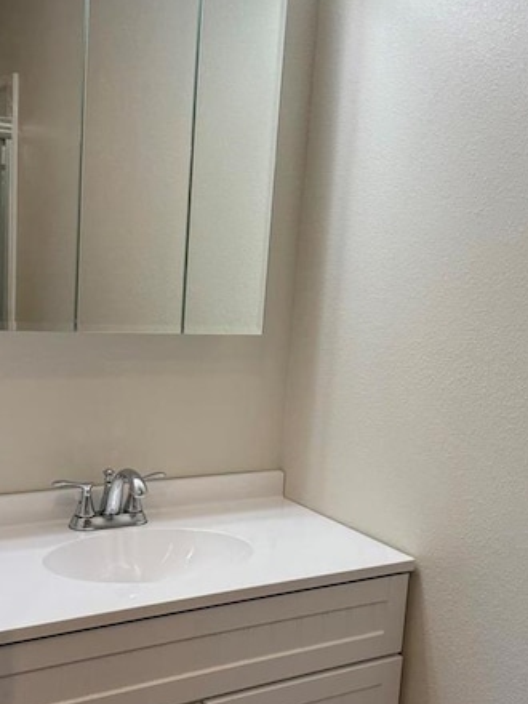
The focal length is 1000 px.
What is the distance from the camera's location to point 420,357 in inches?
74.9

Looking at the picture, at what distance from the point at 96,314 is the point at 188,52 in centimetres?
55

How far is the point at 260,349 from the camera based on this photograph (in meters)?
2.24

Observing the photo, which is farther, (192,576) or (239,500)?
(239,500)

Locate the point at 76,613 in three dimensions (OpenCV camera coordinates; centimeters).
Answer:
(-29, 40, 150)

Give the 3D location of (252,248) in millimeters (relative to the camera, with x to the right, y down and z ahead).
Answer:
(-26, -218, 2158)

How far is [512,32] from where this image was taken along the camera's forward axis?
5.63ft

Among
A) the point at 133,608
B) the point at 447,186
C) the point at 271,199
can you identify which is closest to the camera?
the point at 133,608

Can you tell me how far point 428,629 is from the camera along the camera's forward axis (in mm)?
1866

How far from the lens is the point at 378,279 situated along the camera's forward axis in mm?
2009

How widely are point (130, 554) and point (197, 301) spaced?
538 millimetres

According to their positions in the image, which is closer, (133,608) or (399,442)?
(133,608)

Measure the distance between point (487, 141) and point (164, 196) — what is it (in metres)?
0.66

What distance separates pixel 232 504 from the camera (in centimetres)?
221

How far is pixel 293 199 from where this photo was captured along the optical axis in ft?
7.30

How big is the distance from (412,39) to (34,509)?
1.17 meters

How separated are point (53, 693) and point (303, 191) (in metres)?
1.21

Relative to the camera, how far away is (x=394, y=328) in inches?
77.5

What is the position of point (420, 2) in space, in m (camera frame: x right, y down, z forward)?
(0.29, -0.65, 1.91)

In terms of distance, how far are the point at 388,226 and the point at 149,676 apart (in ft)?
3.16

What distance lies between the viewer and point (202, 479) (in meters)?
2.20

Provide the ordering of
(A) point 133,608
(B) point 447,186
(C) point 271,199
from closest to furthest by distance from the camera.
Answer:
1. (A) point 133,608
2. (B) point 447,186
3. (C) point 271,199

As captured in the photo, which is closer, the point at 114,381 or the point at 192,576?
the point at 192,576
